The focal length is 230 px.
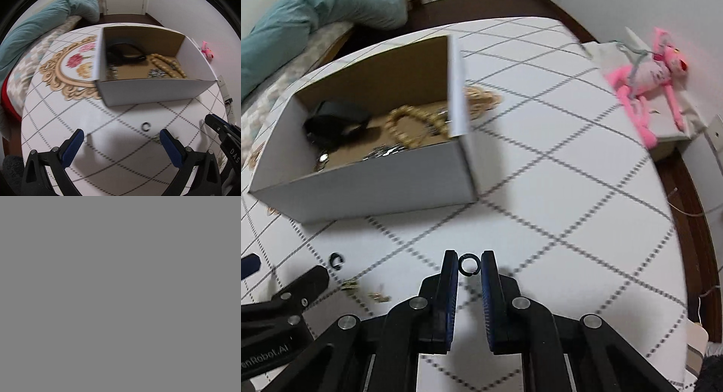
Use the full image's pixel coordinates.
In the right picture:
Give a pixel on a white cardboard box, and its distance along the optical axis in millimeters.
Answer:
(365, 183), 124 millimeters

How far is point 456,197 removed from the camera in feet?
0.511

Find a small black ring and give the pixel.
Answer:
[470,266]

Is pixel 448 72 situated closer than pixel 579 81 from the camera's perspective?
Yes

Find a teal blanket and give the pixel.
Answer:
[262,54]

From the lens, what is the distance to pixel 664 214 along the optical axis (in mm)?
142

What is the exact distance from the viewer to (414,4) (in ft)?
4.962

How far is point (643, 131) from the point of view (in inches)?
15.82

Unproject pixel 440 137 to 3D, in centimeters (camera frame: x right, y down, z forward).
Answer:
(-3.4, -4.9, 19.2)

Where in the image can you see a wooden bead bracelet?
[404, 124]

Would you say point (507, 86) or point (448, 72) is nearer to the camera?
point (448, 72)

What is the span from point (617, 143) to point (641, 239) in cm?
8.4

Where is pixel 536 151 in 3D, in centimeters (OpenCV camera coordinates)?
(4.3, -3.5, 17.9)

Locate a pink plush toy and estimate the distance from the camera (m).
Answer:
[652,84], 0.476 m

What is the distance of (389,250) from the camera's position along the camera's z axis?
6.14 inches

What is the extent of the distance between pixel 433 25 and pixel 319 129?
1.490 m

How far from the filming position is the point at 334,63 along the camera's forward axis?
31.5 cm

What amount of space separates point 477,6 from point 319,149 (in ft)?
5.877

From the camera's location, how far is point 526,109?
0.199m

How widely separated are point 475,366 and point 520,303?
84 millimetres

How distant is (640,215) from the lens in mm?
146
